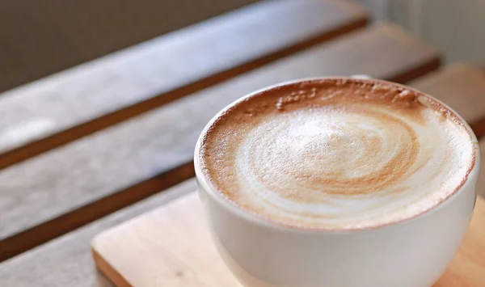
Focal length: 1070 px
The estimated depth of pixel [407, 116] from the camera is 0.426 m.
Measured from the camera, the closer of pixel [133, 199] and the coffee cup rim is the coffee cup rim.
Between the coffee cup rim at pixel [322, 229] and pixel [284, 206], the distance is 0.022 m.
